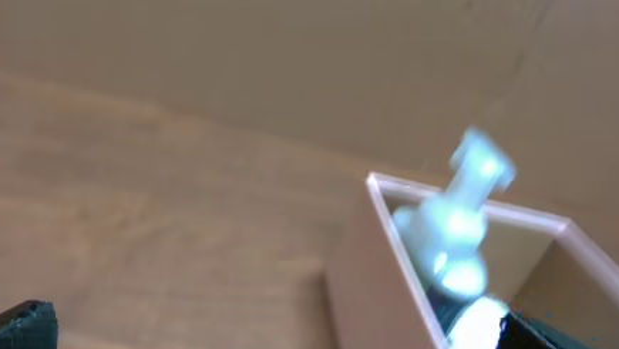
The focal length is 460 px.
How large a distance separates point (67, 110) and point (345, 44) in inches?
13.28

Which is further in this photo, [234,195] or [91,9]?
[91,9]

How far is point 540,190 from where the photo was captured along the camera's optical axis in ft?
2.37

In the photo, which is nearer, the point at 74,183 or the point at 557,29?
the point at 74,183

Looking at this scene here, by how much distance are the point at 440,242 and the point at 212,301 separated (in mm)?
167

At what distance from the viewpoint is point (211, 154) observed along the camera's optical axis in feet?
1.73

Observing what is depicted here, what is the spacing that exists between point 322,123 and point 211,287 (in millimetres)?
327

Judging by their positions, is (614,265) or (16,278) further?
(614,265)

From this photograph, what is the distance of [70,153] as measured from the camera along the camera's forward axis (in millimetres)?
437

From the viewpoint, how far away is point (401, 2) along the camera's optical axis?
1.808ft

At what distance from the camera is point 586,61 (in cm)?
62.0

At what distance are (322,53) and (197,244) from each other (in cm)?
30.1

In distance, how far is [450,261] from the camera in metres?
0.29

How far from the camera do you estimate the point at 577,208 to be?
0.75 metres

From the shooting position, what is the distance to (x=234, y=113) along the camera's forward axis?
1.974ft

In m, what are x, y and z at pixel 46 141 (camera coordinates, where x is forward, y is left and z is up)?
(0.440, 0.263, 0.033)

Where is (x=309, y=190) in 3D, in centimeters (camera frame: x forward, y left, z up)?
(52.8, 0.1, -1.8)
